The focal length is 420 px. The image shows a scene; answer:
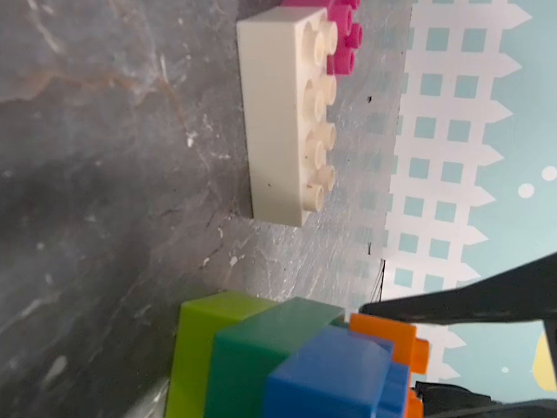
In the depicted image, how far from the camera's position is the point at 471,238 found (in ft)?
2.096

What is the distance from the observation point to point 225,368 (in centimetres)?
9.9

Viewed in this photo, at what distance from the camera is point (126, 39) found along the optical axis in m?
0.084

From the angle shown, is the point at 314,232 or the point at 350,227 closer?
the point at 314,232

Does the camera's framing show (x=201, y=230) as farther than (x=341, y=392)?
Yes

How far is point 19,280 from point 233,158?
78 millimetres

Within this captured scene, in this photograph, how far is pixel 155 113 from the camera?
0.095m

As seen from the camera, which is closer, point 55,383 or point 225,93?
point 55,383

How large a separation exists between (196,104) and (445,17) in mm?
599

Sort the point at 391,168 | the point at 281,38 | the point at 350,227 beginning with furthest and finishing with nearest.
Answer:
the point at 391,168
the point at 350,227
the point at 281,38

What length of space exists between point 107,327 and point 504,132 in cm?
63.5

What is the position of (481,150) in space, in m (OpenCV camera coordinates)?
(0.301, -0.080, 0.610)

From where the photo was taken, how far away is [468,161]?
61.9 cm

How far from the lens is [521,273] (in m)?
0.133

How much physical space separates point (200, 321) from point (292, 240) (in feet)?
0.330

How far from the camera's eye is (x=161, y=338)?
108 millimetres

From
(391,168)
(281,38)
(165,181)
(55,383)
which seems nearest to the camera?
(55,383)

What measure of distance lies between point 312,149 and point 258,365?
2.86 inches

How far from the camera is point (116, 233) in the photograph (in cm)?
8.8

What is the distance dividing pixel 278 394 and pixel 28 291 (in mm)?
50

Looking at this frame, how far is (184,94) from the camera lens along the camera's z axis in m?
0.104

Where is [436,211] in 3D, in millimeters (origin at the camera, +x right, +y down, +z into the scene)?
(251, 5, 652)

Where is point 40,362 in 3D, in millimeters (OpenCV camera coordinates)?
(-42, 26, 74)
